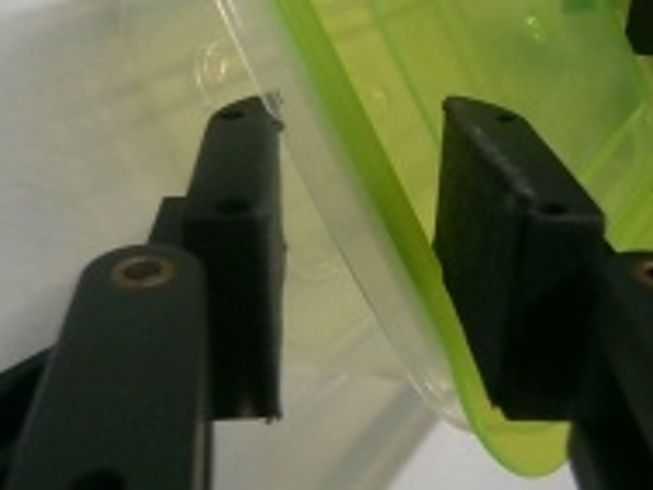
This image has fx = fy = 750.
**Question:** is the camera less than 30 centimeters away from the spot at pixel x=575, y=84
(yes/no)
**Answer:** yes

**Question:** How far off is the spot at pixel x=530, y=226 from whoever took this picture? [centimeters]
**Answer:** 7.7 centimeters

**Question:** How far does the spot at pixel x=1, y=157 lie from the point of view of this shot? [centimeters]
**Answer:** 11.6 centimeters

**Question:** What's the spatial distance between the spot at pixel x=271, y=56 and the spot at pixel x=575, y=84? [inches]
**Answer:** 4.7 inches

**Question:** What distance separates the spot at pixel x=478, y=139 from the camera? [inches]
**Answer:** 3.7 inches

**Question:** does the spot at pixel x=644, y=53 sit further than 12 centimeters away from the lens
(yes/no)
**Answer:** yes

